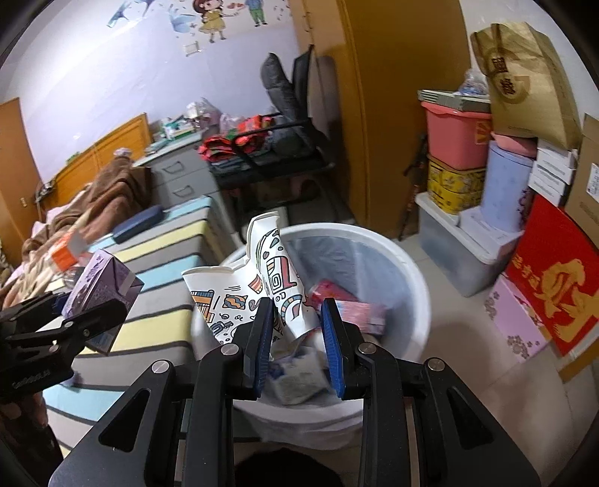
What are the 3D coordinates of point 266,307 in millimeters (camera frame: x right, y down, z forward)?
(-13, 28, 105)

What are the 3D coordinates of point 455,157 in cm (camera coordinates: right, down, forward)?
(51.3, -28.7, 55.8)

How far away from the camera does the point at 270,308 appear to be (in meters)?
0.106

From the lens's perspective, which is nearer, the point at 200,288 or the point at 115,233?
the point at 200,288

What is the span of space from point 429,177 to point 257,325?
88.1cm

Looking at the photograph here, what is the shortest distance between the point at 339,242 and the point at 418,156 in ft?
2.218

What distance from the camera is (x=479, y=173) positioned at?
0.554 meters

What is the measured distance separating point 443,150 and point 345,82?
1.302 ft

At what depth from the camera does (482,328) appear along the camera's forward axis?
0.560 metres

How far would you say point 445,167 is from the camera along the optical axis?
0.615 metres

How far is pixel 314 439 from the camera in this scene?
0.144 m

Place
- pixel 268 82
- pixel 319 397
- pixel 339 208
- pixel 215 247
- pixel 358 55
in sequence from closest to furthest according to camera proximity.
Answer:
pixel 319 397, pixel 215 247, pixel 358 55, pixel 268 82, pixel 339 208

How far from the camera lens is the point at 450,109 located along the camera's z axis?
46.1 cm

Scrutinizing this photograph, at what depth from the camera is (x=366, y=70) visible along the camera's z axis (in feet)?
1.730

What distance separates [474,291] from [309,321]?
85.0cm

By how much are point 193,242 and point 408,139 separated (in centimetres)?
76.5

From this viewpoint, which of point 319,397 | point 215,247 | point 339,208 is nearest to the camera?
point 319,397

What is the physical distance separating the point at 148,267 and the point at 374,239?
1.132 feet

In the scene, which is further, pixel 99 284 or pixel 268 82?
pixel 268 82

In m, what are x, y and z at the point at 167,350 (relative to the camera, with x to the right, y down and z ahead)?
(-0.137, 0.110, 0.205)

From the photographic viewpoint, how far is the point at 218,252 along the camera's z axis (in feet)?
1.355

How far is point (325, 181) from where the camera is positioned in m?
1.147
